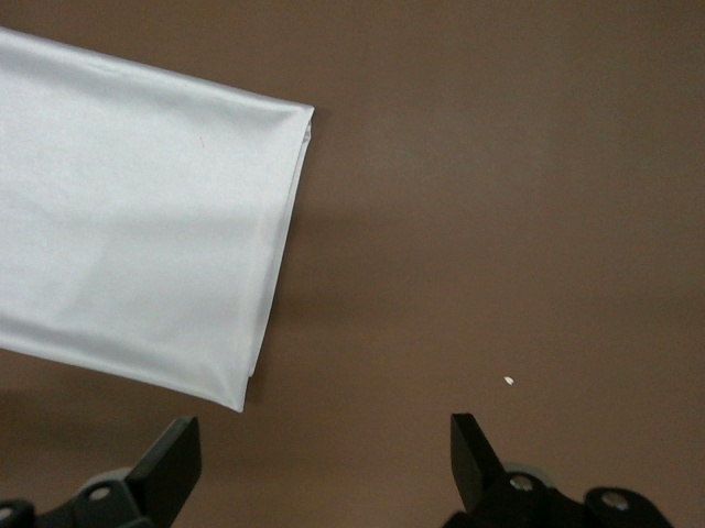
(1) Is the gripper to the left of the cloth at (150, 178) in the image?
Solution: nope
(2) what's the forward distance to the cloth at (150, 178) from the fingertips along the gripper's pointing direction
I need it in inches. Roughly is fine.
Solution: 13in or so.
